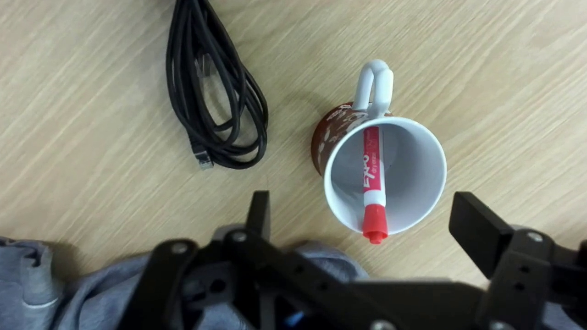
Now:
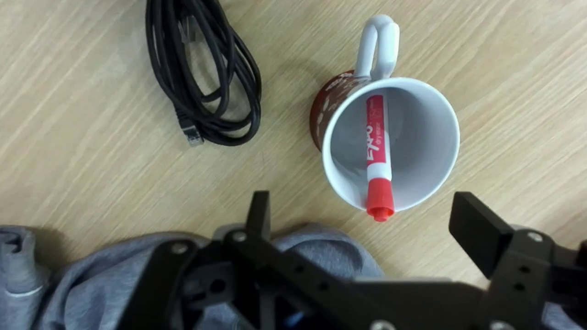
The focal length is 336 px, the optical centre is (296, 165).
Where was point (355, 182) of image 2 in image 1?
[352, 206]
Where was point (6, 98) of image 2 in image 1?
[31, 123]
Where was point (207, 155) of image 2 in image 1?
[215, 177]
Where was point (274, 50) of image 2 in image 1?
[279, 83]
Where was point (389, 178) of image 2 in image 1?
[383, 205]
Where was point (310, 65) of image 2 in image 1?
[312, 97]
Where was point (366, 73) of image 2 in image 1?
[363, 107]
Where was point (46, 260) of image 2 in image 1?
[60, 273]
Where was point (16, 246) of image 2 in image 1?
[35, 261]
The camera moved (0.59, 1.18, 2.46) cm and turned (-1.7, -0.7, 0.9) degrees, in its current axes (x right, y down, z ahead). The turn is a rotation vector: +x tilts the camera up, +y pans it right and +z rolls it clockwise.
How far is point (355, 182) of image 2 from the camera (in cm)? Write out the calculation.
Match in image 1: (352, 206)
Lens distortion: small
Without the rotation = (352, 206) rotated by (1.7, 0.7, -0.9) degrees = (357, 195)
Disparity in y = 195 − 182 = 13 px
Pixels from centre = 195 − 165 = 30 px
Depth = (focal length × move down − pixels from centre × move ahead) / disparity = (336 × 1.18 − 30 × 2.46) / 13 = (396.48 − 73.8) / 13 = 322.68 / 13 = 24.8 cm
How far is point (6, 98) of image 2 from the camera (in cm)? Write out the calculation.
Match in image 1: (31, 123)
Lens distortion: small
Without the rotation = (31, 123) rotated by (1.7, 0.7, -0.9) degrees = (36, 117)
Disparity in x = 36 − 6 = 30 px
Pixels from centre = 36 − 296 = -260 px
Depth = (focal length × move right − pixels from centre × move ahead) / disparity = (336 × 0.59 − (-260) × 2.46) / 30 = (198.24 − (-639.6)) / 30 = 837.84 / 30 = 27.9 cm
